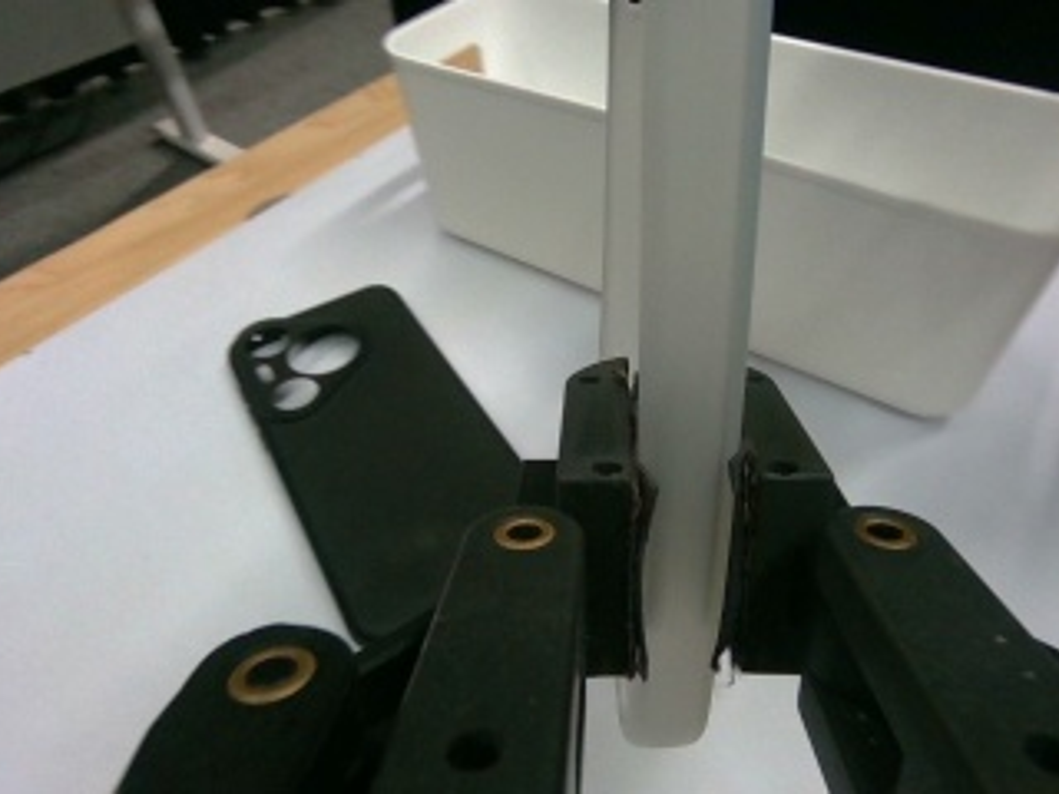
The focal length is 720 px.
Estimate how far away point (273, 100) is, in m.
1.834
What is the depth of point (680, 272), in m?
0.069
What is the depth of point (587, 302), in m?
0.334
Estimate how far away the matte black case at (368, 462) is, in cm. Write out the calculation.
Physical size: about 7.7 cm
Opposite edges: (288, 499), (484, 410)
Apparent size = sqrt((484 - 288)^2 + (499 - 410)^2) = 215 px
Distance = focal length * physical size / apparent size = 720 * 7.7 / 215 = 25.8 cm
